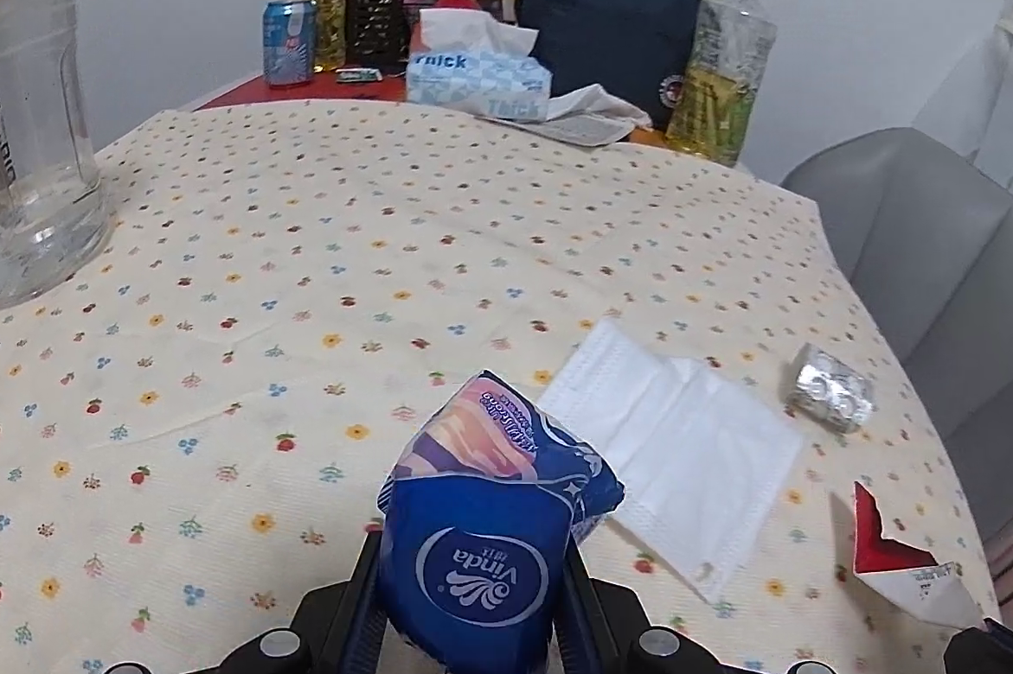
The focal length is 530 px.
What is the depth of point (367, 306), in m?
0.241
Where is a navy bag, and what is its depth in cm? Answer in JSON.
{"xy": [612, 30], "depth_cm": 47.1}
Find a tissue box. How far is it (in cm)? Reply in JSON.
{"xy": [492, 85], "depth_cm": 43.7}
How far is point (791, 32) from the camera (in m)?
0.643
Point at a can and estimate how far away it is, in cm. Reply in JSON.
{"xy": [291, 22], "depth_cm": 47.9}
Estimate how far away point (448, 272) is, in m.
0.266
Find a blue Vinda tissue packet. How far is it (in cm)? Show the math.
Position in the image: (488, 495)
Endpoints: (390, 476), (560, 577)
Apparent size = √((560 - 390)² + (577 - 476)²) = 198 px
True size ≈ 4.0 cm
Distance from the camera = focal length × true size / apparent size = 530 × 4.0 / 198 = 10.7 cm
